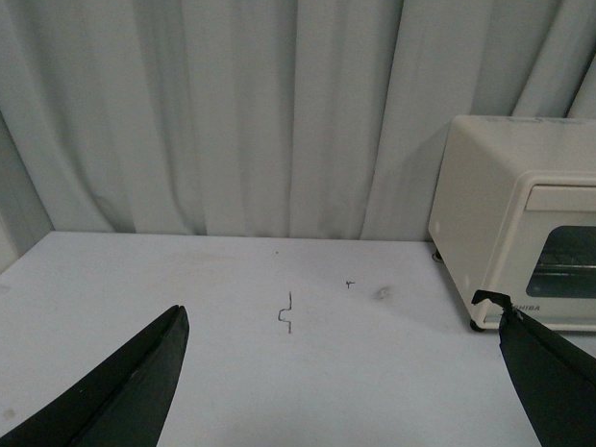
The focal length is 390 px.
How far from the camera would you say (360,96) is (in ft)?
1.525

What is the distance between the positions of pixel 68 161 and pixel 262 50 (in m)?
0.315

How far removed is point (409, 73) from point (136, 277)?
1.418 feet

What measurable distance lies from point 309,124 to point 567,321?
0.367 m

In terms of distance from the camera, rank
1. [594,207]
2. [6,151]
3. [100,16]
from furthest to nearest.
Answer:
1. [6,151]
2. [100,16]
3. [594,207]

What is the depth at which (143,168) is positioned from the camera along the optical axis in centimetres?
52.9

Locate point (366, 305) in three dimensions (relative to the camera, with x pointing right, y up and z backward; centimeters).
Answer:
(8.5, -10.1, -47.2)

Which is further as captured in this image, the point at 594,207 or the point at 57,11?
the point at 57,11

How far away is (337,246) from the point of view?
57.9cm

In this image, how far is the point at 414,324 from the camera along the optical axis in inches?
17.45

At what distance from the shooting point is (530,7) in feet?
1.380

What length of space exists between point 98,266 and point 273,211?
25.7 centimetres

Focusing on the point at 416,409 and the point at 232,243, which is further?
the point at 232,243

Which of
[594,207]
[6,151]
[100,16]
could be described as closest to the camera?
[594,207]

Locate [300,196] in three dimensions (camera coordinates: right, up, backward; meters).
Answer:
(0.003, 0.038, -0.548)

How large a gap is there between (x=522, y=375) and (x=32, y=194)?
0.658 metres

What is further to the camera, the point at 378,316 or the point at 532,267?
the point at 378,316

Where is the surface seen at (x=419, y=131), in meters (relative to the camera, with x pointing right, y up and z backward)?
(0.154, 0.117, -0.483)

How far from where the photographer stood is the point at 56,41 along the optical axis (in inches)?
17.86

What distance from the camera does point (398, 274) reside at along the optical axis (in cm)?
52.2

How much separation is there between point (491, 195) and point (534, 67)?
0.646ft

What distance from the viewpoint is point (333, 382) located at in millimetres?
376

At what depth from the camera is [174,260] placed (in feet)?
1.794
